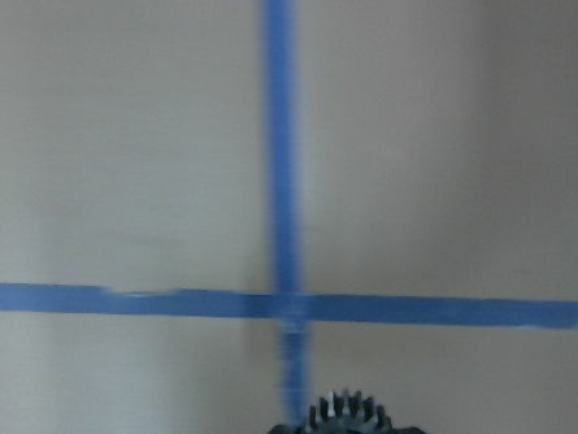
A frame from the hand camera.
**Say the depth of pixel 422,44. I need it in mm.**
196 millimetres

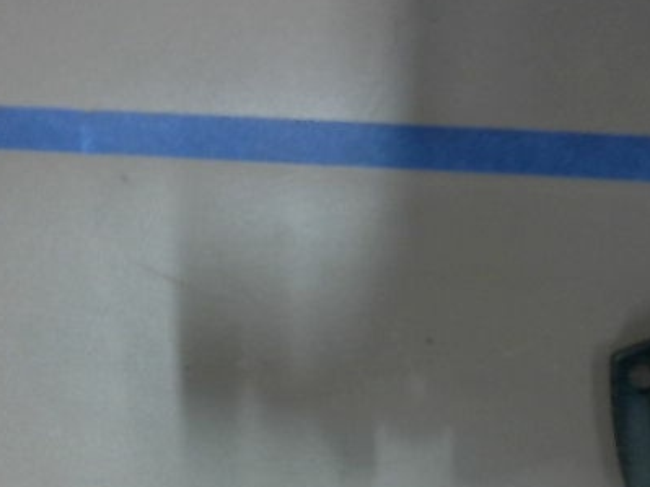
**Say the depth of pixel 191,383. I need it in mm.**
186 millimetres

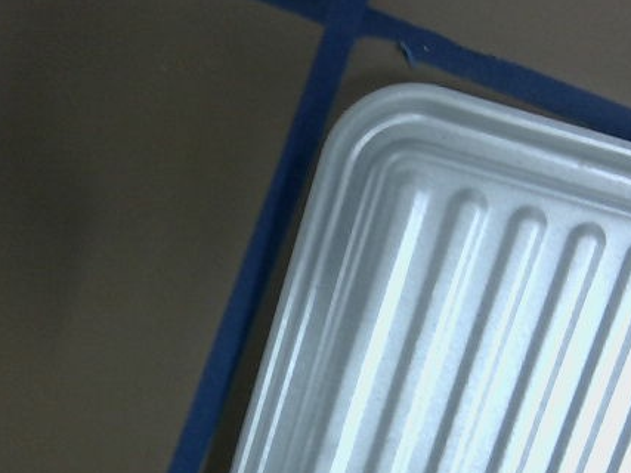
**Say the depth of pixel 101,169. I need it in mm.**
219 millimetres

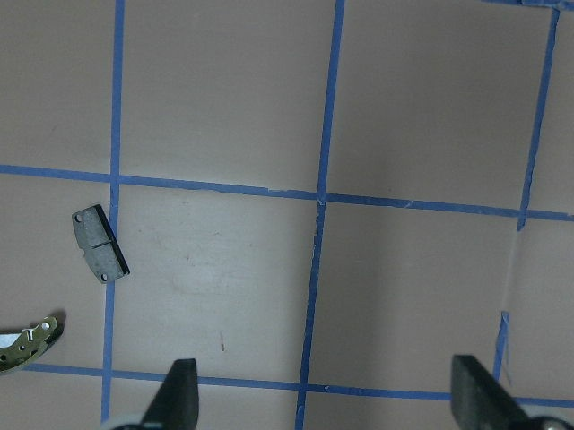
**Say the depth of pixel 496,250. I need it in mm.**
501 millimetres

